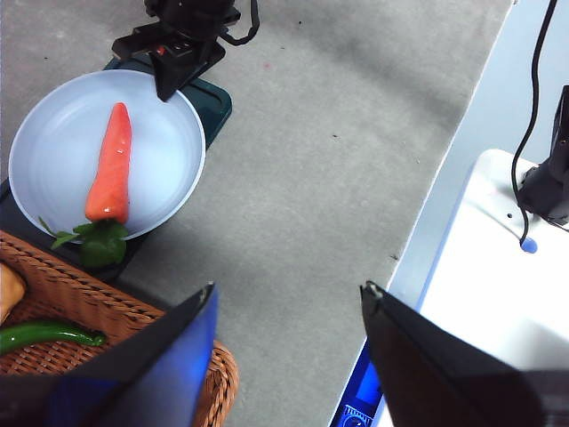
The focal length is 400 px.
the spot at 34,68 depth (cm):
50
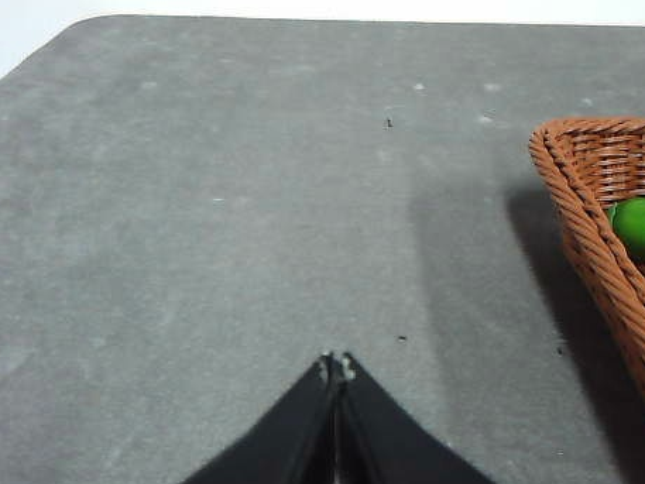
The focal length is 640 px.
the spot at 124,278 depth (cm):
34
